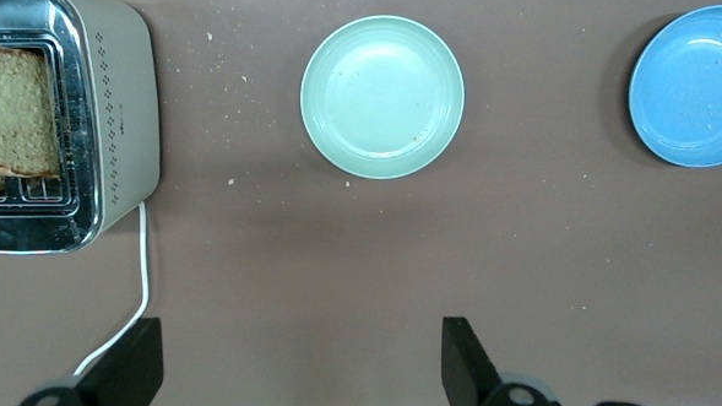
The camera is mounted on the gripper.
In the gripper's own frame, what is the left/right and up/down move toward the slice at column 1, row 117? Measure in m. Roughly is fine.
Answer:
Left 0.26 m, up 0.07 m.
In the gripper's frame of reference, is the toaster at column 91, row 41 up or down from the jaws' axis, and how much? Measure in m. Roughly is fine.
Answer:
Up 0.13 m.
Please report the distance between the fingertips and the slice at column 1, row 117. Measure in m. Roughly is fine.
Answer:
Approximately 0.35 m.
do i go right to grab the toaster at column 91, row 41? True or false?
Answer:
False.
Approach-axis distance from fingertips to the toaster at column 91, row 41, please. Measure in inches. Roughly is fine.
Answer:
Approximately 11 in.
